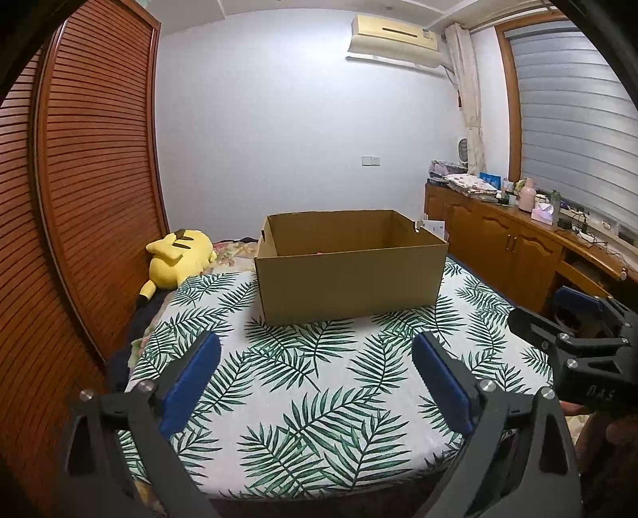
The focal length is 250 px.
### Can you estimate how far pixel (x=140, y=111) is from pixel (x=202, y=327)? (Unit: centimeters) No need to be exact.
About 107 centimeters, straight-line.

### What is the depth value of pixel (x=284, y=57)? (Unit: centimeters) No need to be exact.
Close to 151 centimeters.

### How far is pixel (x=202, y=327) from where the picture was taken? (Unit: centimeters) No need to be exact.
Maybe 38 centimeters.

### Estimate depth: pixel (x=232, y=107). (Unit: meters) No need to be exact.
About 1.65 meters from the camera.

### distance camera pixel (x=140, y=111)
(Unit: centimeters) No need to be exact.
Somewhere near 73 centimeters.

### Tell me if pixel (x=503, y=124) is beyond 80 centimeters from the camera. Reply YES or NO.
YES.

